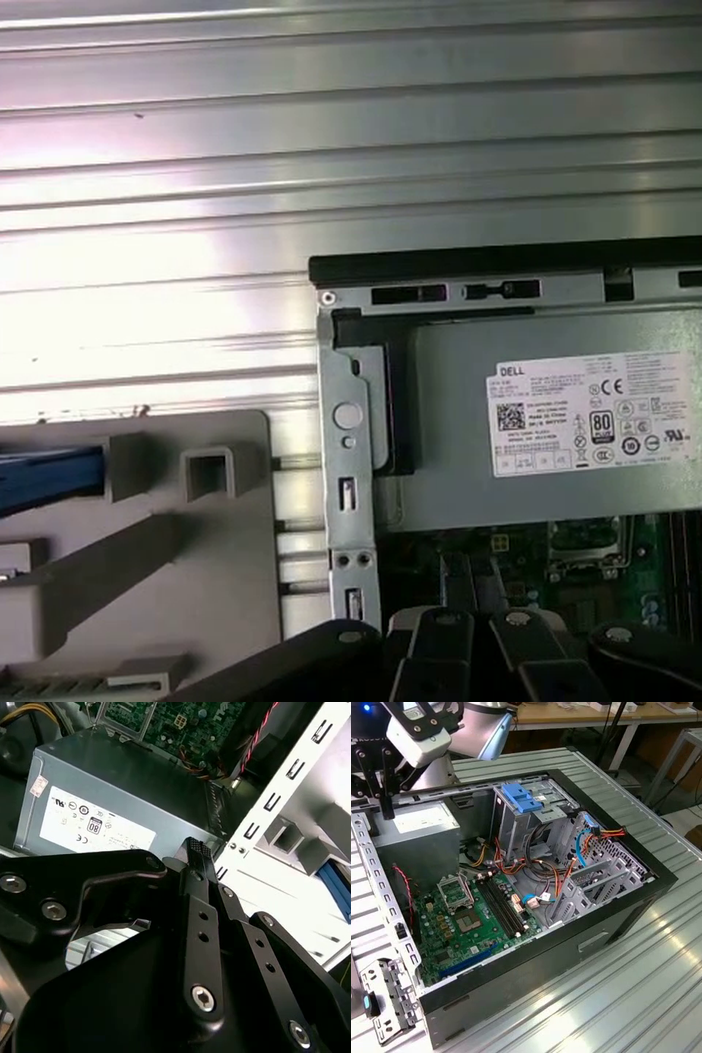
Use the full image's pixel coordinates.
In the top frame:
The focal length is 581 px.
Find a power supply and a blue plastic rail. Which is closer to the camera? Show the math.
Power supply: at (568, 417), depth: about 21.7 cm
Blue plastic rail: at (34, 478), depth: about 26.9 cm
Depths: 21.7 < 26.9
Answer: power supply
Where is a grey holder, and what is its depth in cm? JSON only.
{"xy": [188, 557], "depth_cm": 36.1}
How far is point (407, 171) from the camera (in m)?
0.381
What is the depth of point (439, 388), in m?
0.215
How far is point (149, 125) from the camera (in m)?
0.377
